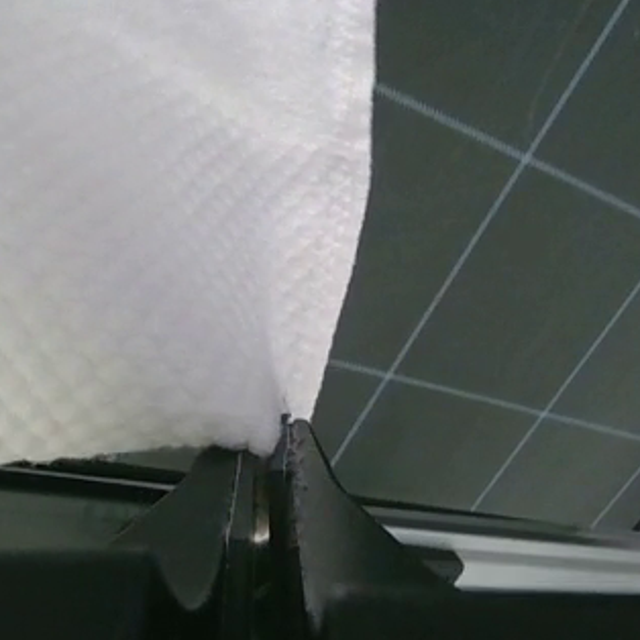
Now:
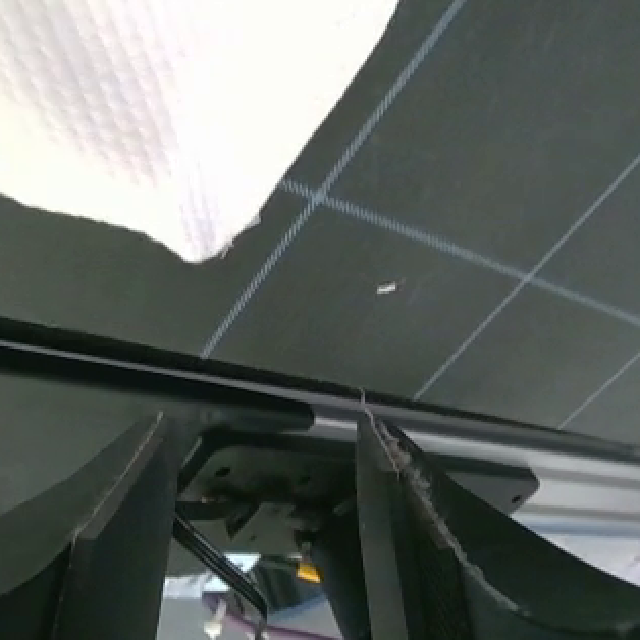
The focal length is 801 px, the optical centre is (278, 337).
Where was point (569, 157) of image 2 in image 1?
[393, 274]
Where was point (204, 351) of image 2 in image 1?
[114, 456]
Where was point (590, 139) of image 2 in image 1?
[406, 258]
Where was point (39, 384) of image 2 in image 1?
out of view
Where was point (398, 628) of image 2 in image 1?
on the gripper
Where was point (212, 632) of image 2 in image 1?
out of view
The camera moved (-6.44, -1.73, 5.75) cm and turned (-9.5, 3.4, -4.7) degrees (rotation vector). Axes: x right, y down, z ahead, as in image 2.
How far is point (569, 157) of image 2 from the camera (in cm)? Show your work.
Match in image 1: (393, 274)
Lens distortion: small
Corrected for the turn = (393, 274) rotated by (9.5, -3.4, 4.7) degrees = (358, 146)
Shift in x = 358 - 569 = -211 px
Pixels from centre = 358 - 278 = 80 px
Depth = (focal length * move right - pixels from centre * move ahead) / shift = (801 * (-6.44) - 80 * 5.75) / (-211) = (-5158.44 - 460) / (-211) = -5618.44 / (-211) = 26.6 cm
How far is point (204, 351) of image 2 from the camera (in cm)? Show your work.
Match in image 1: (114, 456)
Lens distortion: small
Corrected for the turn = (114, 456) rotated by (9.5, -3.4, 4.7) degrees = (62, 307)
Shift in x = 62 - 204 = -142 px
Pixels from centre = 62 - 278 = -216 px
Depth = (focal length * move right - pixels from centre * move ahead) / shift = (801 * (-6.44) - (-216) * 5.75) / (-142) = (-5158.44 - (-1242)) / (-142) = -3916.44 / (-142) = 27.6 cm
